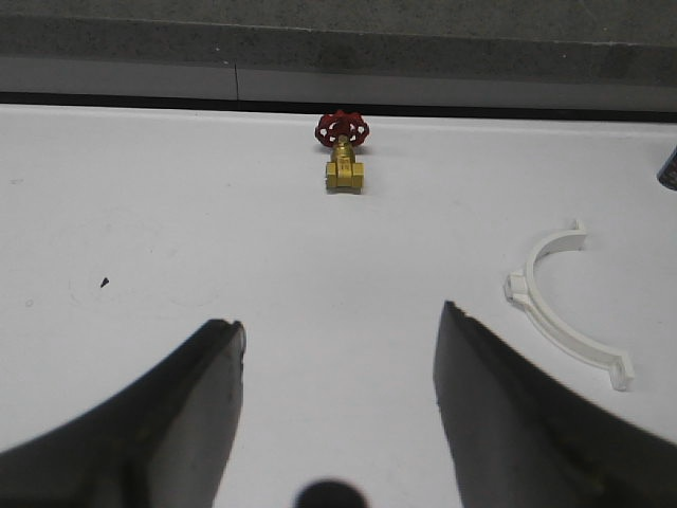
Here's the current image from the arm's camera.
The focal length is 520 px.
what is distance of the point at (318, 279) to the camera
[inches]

~16.2in

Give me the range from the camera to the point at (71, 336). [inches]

~14.3in

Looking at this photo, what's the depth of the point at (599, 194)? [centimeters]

~50.3cm

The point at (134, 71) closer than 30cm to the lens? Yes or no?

No

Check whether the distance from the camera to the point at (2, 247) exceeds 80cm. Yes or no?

No

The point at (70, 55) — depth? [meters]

~0.503m

